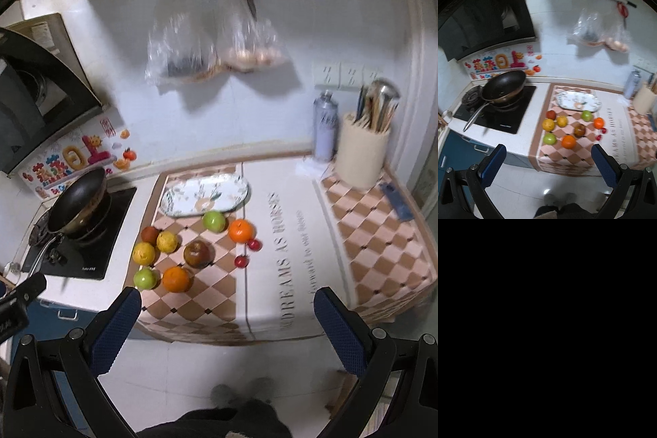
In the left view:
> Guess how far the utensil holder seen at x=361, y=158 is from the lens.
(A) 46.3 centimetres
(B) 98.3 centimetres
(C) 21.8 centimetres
(A) 46.3 centimetres
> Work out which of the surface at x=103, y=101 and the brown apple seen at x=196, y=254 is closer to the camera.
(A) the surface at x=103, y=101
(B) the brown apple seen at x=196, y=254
(B) the brown apple seen at x=196, y=254
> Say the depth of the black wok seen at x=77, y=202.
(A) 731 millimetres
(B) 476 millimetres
(A) 731 millimetres
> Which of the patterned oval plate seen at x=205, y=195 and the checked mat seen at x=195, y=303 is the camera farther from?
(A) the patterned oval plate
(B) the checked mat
(A) the patterned oval plate
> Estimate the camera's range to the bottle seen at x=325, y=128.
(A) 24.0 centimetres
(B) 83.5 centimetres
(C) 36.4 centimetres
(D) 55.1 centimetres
(D) 55.1 centimetres
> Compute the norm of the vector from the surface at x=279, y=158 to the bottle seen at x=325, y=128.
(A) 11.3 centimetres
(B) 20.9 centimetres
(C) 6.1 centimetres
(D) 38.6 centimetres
(B) 20.9 centimetres
